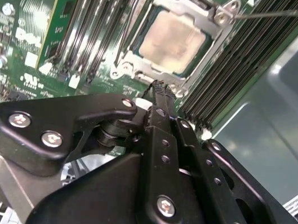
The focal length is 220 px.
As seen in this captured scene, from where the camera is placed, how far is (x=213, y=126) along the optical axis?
0.23 metres

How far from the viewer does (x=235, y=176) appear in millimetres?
106

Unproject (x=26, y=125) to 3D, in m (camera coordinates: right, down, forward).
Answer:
(-0.038, 0.004, 0.067)

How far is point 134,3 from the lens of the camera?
0.16 m

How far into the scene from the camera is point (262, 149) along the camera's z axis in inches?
7.03

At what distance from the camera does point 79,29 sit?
170mm

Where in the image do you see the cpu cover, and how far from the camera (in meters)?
(132, 65), 0.187 meters

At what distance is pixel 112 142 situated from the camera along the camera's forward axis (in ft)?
0.37

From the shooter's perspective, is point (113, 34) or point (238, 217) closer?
point (238, 217)

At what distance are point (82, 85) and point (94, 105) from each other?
93 millimetres

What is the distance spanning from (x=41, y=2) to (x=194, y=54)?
0.404 ft

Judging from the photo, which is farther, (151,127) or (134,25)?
(134,25)

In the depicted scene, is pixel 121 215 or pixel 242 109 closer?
pixel 121 215

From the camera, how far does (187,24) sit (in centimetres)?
16.9

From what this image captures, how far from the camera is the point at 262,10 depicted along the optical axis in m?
0.17

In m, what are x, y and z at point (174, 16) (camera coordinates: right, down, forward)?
(0.019, -0.071, 0.165)

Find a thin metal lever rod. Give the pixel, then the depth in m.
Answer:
(279, 13), 0.169 m

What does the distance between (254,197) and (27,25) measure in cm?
18.9

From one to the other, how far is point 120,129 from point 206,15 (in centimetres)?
11.4
